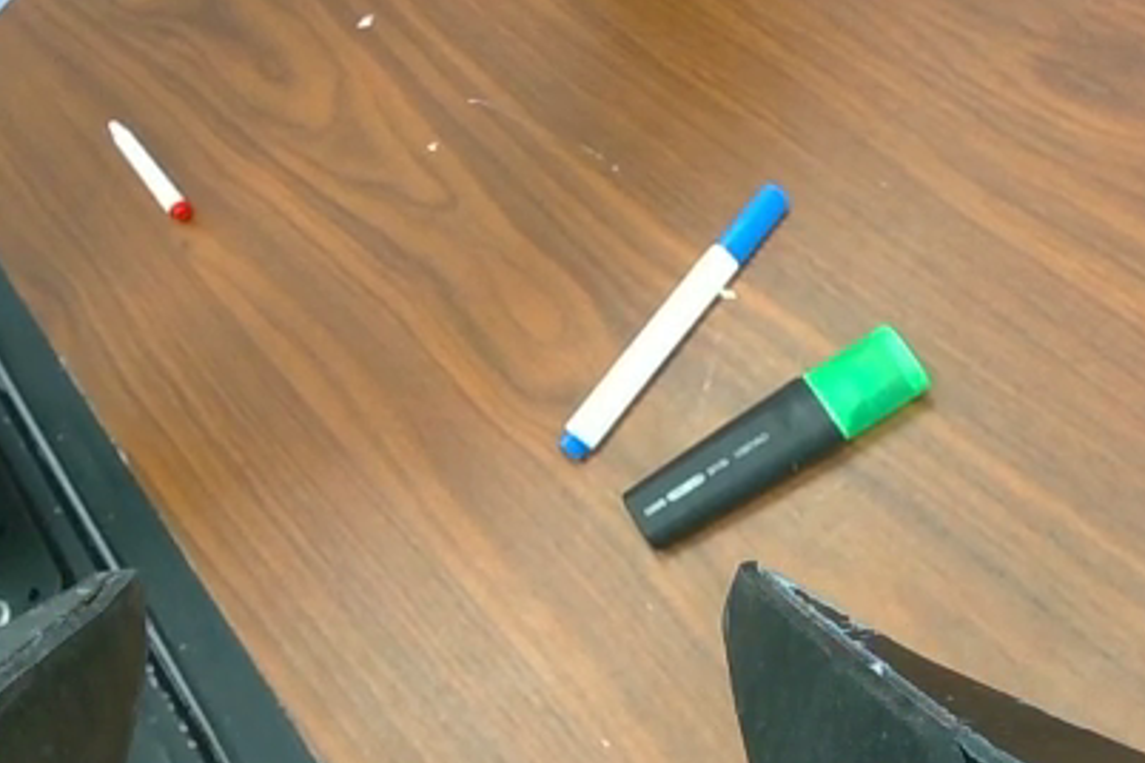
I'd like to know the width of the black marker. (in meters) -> ~0.025 meters
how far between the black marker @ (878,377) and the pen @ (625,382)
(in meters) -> ~0.088 meters
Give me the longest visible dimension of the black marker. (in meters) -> ~0.105 meters
